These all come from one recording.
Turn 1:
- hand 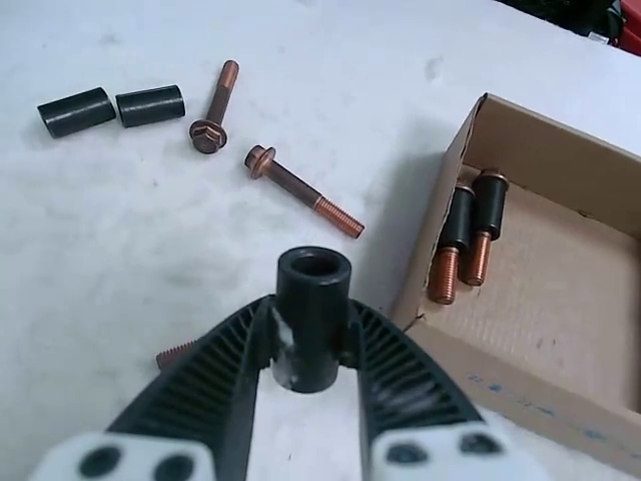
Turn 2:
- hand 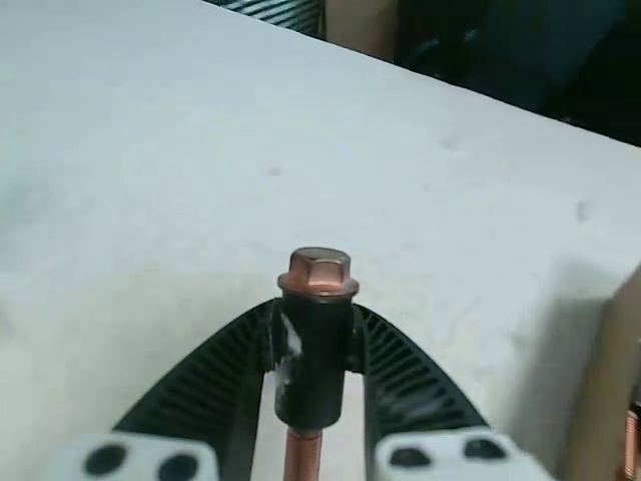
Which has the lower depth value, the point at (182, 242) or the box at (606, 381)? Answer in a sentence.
Between the box at (606, 381) and the point at (182, 242), the nearer to the camera turns out to be the box at (606, 381).
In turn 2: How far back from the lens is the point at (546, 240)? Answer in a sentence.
As far as I can tell, the point at (546, 240) is 0.303 meters from the camera.
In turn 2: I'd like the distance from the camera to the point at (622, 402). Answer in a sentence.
From the lens, the point at (622, 402) is about 0.175 meters away.
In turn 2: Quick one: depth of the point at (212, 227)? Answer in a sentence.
The distance between the lens and the point at (212, 227) is 0.284 meters.
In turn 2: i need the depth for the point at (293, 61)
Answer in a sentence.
The point at (293, 61) is at a depth of 0.467 meters.
